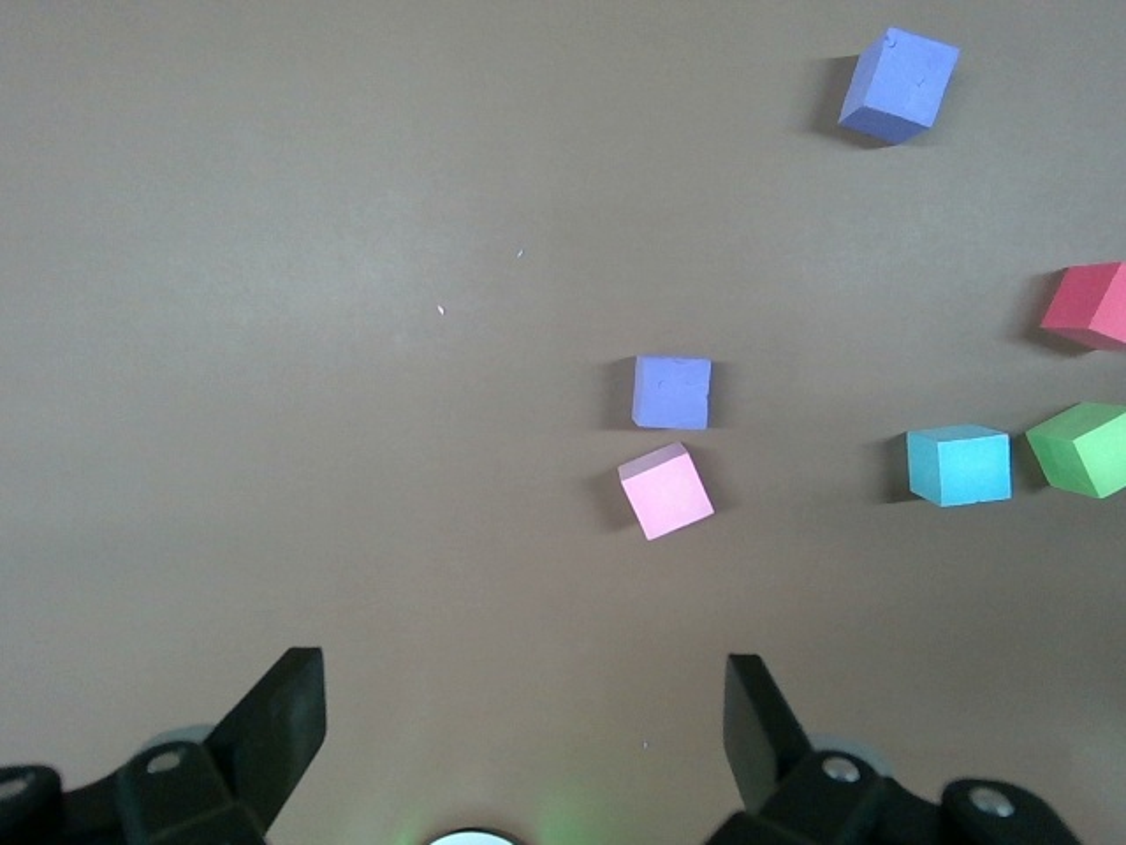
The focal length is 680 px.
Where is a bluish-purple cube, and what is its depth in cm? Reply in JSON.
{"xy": [671, 386], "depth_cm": 57.9}
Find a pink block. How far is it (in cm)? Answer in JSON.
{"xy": [662, 484], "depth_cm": 59.3}
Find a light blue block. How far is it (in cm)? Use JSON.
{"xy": [959, 465], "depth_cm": 58.6}
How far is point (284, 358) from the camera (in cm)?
63.8
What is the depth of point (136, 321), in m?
0.63
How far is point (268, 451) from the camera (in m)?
0.65
